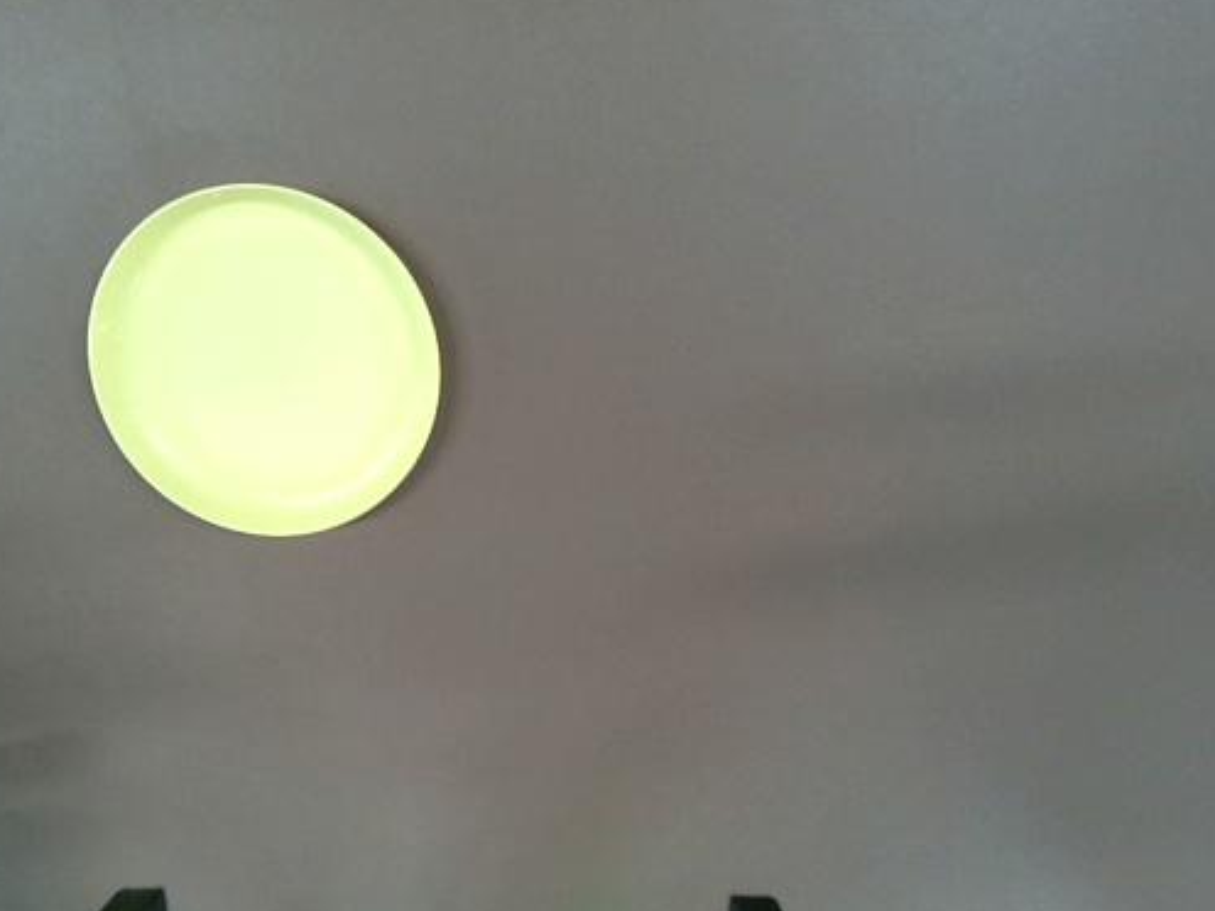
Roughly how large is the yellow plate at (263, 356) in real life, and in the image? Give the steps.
Physical span ≈ 18.4 cm
Opposite edges: (134, 230), (392, 488)
Span in the image = sqrt((392 - 134)^2 + (488 - 230)^2) = 365 px
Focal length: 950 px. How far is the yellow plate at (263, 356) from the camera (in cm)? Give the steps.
Depth = focal length * physical span / span in the image = 950 * 18.4 / 365 = 47.9 cm
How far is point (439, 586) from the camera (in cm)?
56.5
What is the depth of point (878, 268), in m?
0.501
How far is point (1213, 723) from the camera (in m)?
0.612
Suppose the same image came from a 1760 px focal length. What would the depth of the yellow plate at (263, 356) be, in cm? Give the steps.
Depth = focal length * physical span / span in the image = 1760 * 18.4 / 365 = 88.7 cm
